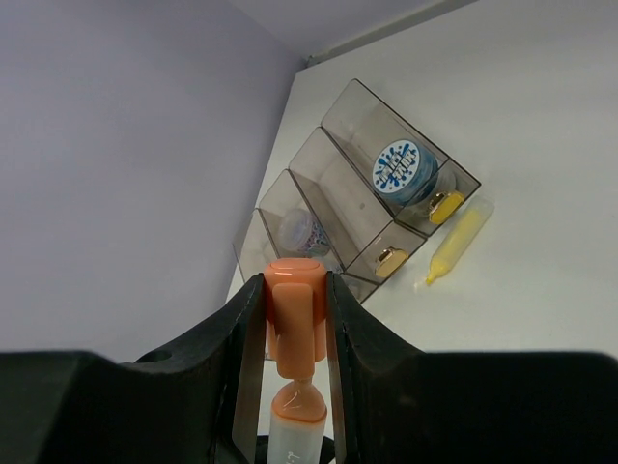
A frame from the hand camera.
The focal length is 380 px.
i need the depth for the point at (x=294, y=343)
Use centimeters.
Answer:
Its depth is about 14.2 centimeters.
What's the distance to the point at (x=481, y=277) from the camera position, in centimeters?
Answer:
It's about 36.2 centimeters away.
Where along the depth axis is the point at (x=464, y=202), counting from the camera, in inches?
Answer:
Roughly 15.6 inches.
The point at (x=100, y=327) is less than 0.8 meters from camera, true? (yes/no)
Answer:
Yes
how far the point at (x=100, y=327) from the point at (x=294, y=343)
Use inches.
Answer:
Close to 22.6 inches.
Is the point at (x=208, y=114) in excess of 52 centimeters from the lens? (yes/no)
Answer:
Yes
